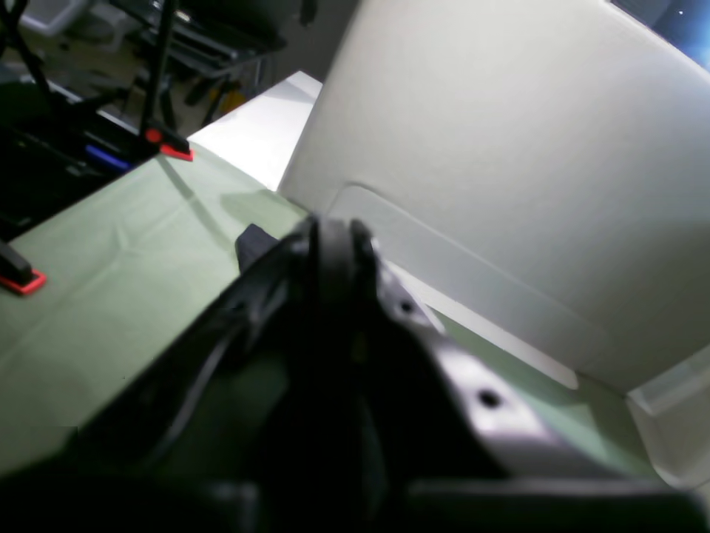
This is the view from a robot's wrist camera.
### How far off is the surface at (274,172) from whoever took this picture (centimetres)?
81.1

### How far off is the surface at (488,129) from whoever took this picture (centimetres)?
60.8

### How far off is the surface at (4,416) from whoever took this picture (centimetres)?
30.4

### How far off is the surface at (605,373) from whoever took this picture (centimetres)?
76.8

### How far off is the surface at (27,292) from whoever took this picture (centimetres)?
38.2

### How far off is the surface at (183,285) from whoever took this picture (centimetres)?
49.2

